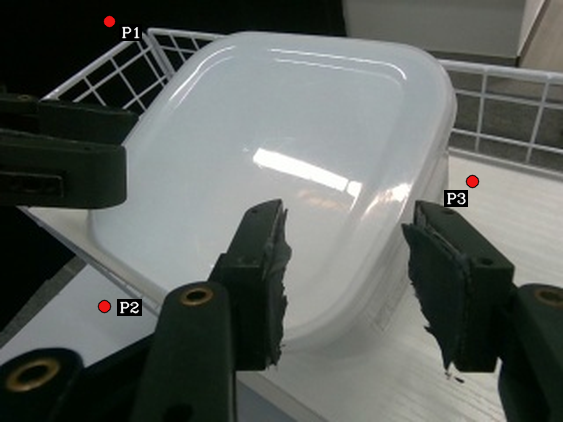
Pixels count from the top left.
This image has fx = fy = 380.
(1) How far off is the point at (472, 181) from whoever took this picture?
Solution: ~187 millimeters.
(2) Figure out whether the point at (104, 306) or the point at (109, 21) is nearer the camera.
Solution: The point at (104, 306).
